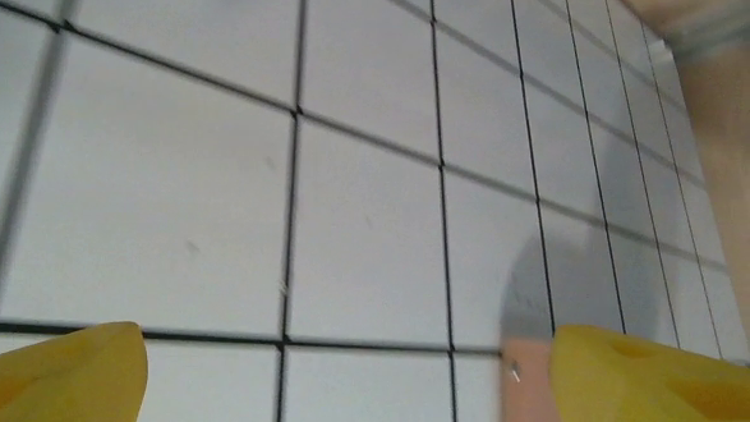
Seen from the wrist camera, the holder located at (527, 404) sits off the gripper axis vertically, at 17.0 centimeters down.
To bring the tool in line with the holder located at (527, 404), nudge it right.
Along where the gripper points, the separation between its tips and the holder located at (527, 404) is 12.1 centimeters.
